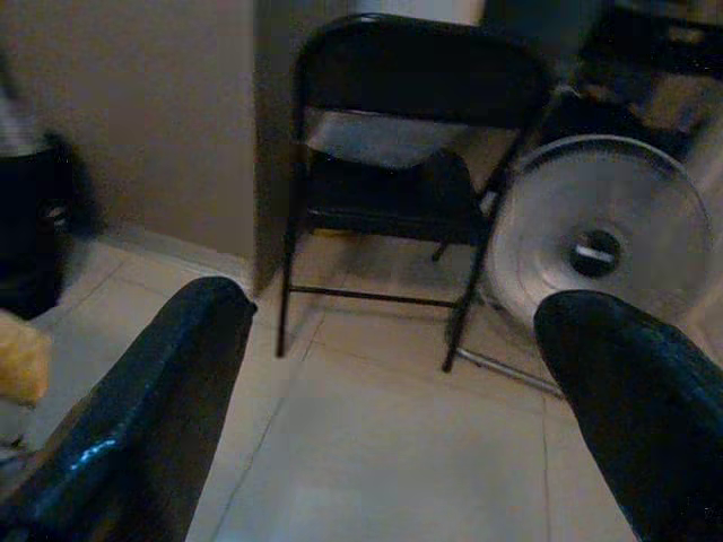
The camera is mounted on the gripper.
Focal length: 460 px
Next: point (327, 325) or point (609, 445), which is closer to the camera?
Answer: point (609, 445)
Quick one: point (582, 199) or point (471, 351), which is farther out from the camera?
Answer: point (471, 351)
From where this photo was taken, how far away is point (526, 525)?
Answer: 81.6 centimeters
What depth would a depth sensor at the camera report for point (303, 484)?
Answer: 82.4 centimeters
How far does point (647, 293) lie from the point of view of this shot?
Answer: 88.9 centimeters
